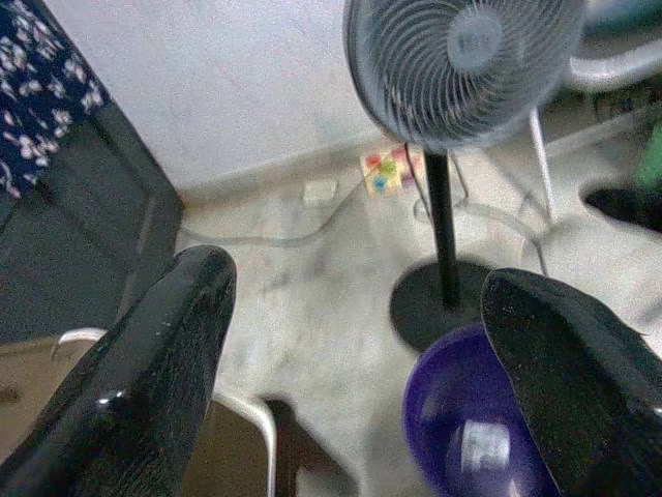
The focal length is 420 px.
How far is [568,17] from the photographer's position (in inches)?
17.39

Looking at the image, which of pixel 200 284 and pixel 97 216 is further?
pixel 97 216

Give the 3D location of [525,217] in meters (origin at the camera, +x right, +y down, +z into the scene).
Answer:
(0.477, -0.076, 1.047)

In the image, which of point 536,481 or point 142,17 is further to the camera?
point 142,17

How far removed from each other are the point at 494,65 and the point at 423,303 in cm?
58.4

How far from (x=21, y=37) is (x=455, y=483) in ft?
3.694

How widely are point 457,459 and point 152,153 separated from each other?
1.140 metres

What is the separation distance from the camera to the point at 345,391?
0.884m

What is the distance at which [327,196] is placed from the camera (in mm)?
1280

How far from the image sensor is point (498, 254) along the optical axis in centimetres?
100.1

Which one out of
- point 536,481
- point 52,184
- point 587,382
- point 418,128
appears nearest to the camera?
point 587,382

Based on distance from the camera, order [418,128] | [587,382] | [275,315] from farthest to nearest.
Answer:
1. [275,315]
2. [418,128]
3. [587,382]

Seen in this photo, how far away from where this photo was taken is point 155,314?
0.224 ft

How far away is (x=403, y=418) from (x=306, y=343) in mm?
453

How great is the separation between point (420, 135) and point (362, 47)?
0.396ft

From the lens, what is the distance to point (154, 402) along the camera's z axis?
61 millimetres

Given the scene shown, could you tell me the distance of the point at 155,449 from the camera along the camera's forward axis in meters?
0.063

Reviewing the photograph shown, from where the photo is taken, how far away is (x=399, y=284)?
98.9 centimetres

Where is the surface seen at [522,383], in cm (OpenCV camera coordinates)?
(3.8, 2.7, 8.5)

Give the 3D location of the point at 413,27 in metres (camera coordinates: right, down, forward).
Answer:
(0.079, -0.223, 0.422)

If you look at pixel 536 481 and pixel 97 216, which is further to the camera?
pixel 97 216

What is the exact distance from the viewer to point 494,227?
105.2cm
